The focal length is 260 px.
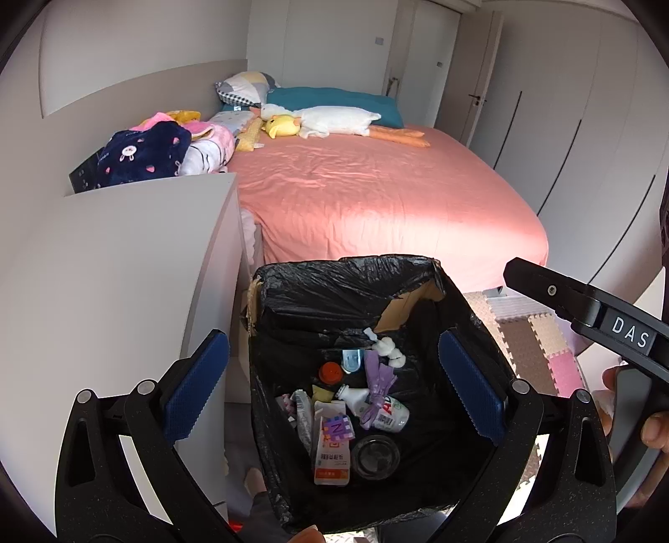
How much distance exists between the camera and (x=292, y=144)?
125.0cm

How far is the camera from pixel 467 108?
2.084 m

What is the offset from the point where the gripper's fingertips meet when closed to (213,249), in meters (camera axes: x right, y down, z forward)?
(-0.155, -0.056, 0.172)

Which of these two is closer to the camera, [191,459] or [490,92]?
[191,459]

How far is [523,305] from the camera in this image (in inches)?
50.30

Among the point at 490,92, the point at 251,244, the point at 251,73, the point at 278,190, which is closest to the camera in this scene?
the point at 251,244

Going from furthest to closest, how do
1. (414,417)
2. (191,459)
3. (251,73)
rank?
1. (251,73)
2. (414,417)
3. (191,459)

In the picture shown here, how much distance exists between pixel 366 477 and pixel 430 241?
2.751 ft

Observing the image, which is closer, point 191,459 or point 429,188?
point 191,459

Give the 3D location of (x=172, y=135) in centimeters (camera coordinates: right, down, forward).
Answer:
(-39.8, -31.8, 47.6)

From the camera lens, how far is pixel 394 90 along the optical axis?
10.927 feet

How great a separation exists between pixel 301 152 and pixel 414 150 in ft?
2.303

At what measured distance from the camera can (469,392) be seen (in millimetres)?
75

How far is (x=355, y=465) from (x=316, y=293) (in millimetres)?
294

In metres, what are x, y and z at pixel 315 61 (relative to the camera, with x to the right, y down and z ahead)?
(-0.214, -2.177, 2.096)

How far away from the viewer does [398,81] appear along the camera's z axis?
3.172 meters

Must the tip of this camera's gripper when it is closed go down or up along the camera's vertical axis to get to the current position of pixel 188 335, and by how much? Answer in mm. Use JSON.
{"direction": "down", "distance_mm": 31}

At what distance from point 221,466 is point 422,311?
44.0cm

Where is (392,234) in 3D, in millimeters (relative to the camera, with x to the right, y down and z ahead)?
(207, -112, 916)

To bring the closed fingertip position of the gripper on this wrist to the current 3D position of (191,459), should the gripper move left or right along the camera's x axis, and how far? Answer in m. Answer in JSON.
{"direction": "left", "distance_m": 0.127}

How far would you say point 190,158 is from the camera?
630 mm

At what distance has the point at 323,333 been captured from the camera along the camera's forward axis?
49.3 centimetres

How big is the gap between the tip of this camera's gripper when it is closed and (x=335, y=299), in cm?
30.9

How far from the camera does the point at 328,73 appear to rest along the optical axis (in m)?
2.222

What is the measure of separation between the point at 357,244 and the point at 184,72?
3.939 ft

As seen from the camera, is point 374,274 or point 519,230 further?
point 519,230

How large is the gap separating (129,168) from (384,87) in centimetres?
290.9
